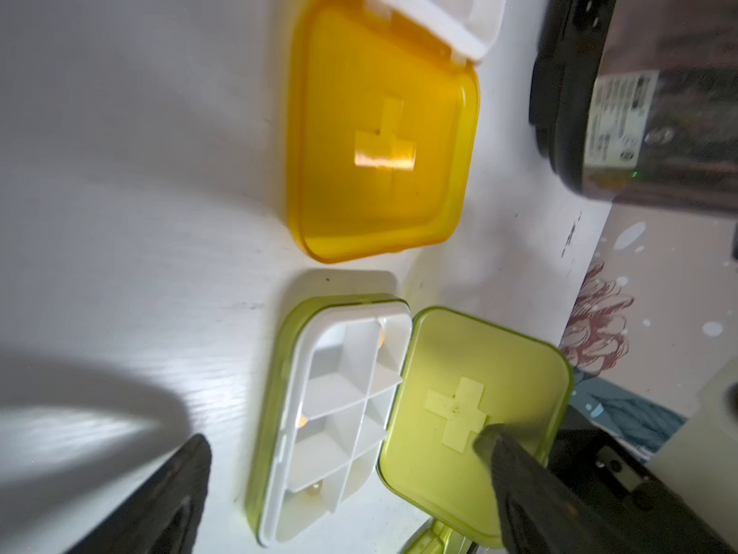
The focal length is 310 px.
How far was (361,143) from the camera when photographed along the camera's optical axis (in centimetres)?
11.2

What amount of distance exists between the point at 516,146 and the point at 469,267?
0.278 ft

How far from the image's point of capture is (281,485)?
114 millimetres

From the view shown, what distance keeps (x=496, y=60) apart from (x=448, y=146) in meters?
0.060

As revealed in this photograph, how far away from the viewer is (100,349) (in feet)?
0.230

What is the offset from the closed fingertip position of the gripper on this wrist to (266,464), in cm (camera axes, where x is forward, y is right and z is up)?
(1.8, -3.2, -1.6)

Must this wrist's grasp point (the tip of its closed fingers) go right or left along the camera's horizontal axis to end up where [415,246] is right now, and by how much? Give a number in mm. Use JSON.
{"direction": "right", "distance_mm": 27}

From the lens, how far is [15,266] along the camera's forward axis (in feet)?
0.183

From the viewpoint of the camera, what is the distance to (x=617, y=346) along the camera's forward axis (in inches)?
26.22

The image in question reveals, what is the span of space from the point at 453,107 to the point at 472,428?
14.3 cm

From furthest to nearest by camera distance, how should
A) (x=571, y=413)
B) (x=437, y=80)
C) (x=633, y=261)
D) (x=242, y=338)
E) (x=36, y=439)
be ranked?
1. (x=633, y=261)
2. (x=571, y=413)
3. (x=437, y=80)
4. (x=242, y=338)
5. (x=36, y=439)

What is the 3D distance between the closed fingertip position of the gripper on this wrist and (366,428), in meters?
0.061

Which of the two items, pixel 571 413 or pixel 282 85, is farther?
pixel 571 413

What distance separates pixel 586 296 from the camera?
714 mm

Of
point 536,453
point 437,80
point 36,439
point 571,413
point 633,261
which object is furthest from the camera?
point 633,261

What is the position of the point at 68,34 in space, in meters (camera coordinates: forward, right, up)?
(0.052, -0.055, 0.042)

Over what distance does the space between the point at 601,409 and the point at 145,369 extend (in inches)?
32.39

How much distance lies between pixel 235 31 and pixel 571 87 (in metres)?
0.195

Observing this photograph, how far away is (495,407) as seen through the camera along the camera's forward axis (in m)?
0.155

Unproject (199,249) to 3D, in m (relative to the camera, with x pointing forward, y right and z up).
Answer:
(0.081, -0.046, 0.007)

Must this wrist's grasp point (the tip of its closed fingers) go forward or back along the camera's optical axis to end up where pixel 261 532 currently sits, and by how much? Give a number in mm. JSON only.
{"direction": "forward", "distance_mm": 20}

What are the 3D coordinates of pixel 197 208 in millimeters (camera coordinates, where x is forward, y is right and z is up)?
(78, -45, 17)

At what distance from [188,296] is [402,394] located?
0.119m

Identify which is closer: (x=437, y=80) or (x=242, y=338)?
(x=242, y=338)

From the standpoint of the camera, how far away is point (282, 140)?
0.295 ft

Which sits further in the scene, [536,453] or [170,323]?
[536,453]

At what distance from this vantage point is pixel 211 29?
0.225 ft
